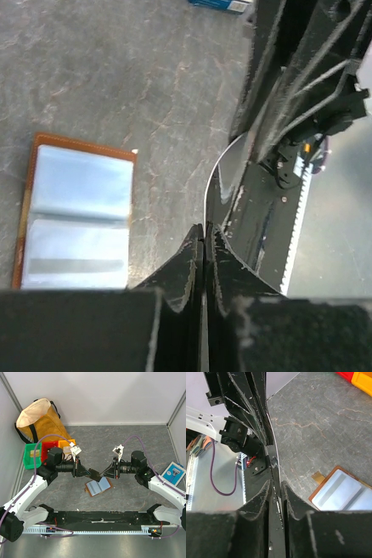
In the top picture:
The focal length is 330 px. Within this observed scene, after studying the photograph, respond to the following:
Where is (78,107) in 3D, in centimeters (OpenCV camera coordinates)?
(-11.7, -8.6, 37.2)

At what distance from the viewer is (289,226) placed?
1.633 ft

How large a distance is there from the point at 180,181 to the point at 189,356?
0.36 m

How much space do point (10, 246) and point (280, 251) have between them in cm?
33.8

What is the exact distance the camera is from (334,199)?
23.08 inches

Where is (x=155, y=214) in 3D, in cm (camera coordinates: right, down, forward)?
(-3.5, 3.3, 38.7)

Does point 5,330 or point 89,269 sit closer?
point 5,330

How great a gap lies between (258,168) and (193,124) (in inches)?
4.82

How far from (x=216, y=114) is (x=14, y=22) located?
0.869ft

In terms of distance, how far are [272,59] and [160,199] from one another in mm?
250

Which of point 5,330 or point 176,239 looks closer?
point 5,330

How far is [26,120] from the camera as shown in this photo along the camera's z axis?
339mm

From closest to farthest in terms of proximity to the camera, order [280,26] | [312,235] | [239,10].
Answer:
1. [280,26]
2. [312,235]
3. [239,10]

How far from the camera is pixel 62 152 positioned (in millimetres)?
328

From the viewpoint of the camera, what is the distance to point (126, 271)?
33.8cm

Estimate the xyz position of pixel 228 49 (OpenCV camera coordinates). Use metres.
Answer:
(0.071, -0.226, 0.543)

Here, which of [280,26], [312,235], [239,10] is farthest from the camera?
[239,10]

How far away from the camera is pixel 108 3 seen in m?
0.43

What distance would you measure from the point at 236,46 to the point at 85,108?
0.998 ft

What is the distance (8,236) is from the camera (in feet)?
0.99

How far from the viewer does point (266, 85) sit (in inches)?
7.06

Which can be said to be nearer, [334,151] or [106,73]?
[106,73]

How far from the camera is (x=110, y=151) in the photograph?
359mm
